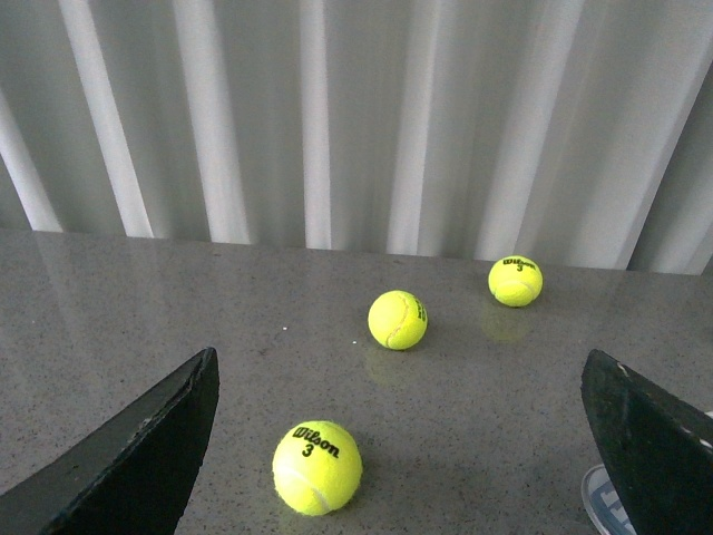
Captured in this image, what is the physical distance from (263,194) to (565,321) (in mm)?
471

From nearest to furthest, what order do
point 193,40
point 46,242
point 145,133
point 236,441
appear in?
point 236,441 → point 193,40 → point 145,133 → point 46,242

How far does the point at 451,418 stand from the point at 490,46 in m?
0.453

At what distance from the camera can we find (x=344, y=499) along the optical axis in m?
0.330

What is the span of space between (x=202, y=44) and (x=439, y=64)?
299 mm

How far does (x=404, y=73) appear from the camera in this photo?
573 mm

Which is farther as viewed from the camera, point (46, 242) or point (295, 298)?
point (46, 242)

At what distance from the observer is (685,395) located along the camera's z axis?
1.570 ft

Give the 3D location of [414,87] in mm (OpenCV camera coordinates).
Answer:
(77, -243, 578)

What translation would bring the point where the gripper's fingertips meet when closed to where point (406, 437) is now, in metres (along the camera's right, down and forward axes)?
(0.037, 0.129, 0.307)

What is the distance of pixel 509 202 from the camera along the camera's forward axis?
0.653 meters

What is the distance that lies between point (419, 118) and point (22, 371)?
0.547 metres

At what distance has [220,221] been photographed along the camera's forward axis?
703mm

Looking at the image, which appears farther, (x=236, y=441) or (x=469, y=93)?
(x=469, y=93)

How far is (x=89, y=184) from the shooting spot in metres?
0.700

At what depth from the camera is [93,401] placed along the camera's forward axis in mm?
424

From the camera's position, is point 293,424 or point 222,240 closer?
point 293,424

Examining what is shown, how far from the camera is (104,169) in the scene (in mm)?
677

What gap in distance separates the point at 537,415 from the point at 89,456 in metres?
0.449

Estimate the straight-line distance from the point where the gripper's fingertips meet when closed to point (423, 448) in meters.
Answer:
0.330

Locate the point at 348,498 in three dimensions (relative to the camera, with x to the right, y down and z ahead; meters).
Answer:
(-0.006, 0.168, 0.332)

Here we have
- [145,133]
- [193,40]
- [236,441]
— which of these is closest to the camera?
[236,441]

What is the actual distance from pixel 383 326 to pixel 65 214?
22.71 inches

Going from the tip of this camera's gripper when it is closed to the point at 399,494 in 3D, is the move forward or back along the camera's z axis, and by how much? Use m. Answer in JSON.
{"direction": "forward", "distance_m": 0.258}

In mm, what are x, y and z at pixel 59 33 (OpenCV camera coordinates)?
(-383, -310, 569)

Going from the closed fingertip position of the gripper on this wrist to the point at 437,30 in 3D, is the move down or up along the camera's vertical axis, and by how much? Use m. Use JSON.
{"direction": "up", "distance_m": 0.316}

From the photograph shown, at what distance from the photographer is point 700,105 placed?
586 millimetres
